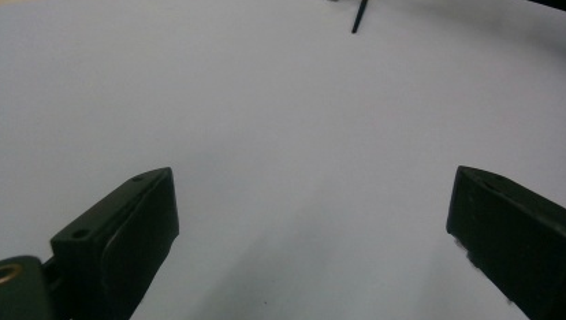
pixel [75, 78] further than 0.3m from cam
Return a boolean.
false
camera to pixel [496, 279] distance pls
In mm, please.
about 75mm
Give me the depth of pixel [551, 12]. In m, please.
about 0.450m
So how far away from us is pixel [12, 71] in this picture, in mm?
about 230mm
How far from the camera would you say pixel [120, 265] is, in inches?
about 2.5in
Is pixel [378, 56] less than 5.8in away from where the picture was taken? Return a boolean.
false
